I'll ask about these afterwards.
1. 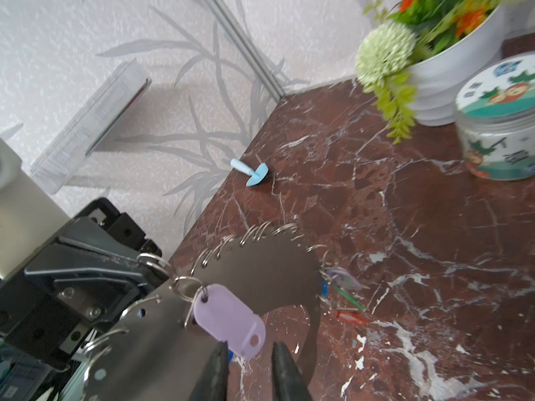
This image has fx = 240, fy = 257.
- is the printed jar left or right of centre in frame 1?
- Right.
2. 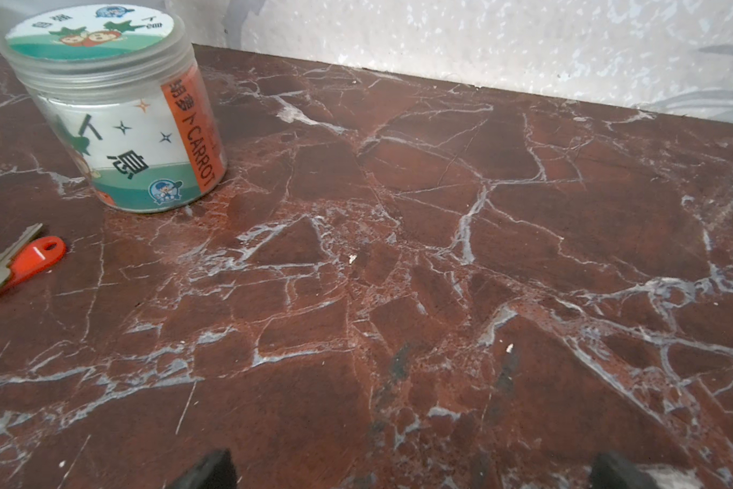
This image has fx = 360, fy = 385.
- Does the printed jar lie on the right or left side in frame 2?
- Left.
